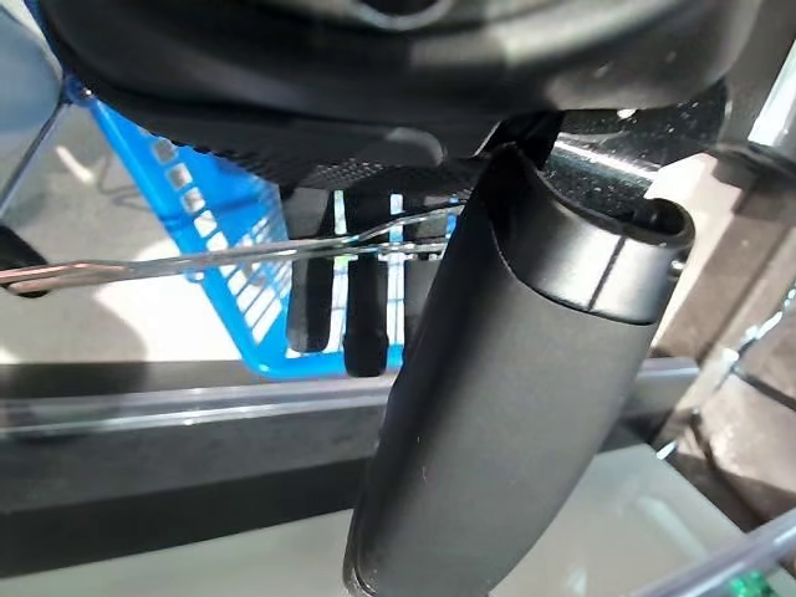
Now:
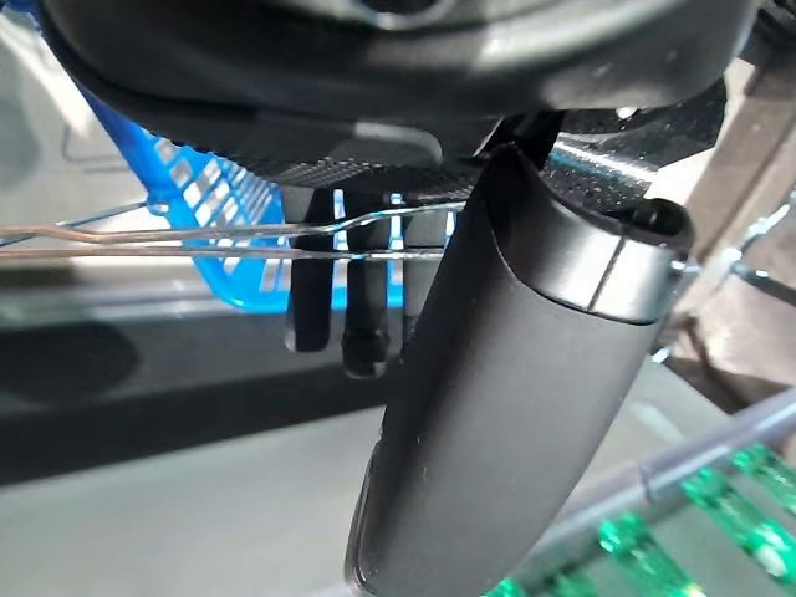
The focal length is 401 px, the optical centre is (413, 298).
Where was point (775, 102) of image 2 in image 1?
[762, 222]
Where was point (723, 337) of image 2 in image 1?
[726, 437]
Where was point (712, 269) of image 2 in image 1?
[711, 370]
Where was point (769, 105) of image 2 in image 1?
[756, 224]
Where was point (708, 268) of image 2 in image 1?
[707, 369]
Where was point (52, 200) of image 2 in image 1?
[112, 311]
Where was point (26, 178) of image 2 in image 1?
[94, 294]
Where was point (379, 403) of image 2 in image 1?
hidden
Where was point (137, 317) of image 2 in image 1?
[172, 420]
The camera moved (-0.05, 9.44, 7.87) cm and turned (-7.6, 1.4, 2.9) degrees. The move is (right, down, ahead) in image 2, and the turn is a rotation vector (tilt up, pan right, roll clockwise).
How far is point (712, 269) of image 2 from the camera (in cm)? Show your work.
Same point in image 1: (711, 370)
Lens distortion: small
With the camera's turn undone = (711, 370) rotated by (7.6, -1.4, -2.9) degrees = (694, 301)
Disparity in y = 301 - 269 = 32 px
Pixels from centre = 301 - 298 = 3 px
Depth = (focal length × move down - pixels from centre × move ahead) / disparity = (401 × 9.44 - 3 × 7.87) / 32 = (3785.44 - 23.61) / 32 = 3761.83 / 32 = 117.6 cm
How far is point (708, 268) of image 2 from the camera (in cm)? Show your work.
Same point in image 1: (707, 369)
Lens distortion: small
With the camera's turn undone = (707, 369) rotated by (7.6, -1.4, -2.9) degrees = (691, 300)
Disparity in y = 300 - 268 = 32 px
Pixels from centre = 300 - 298 = 2 px
Depth = (focal length × move down - pixels from centre × move ahead) / disparity = (401 × 9.44 - 2 × 7.87) / 32 = (3785.44 - 15.74) / 32 = 3769.7 / 32 = 117.8 cm
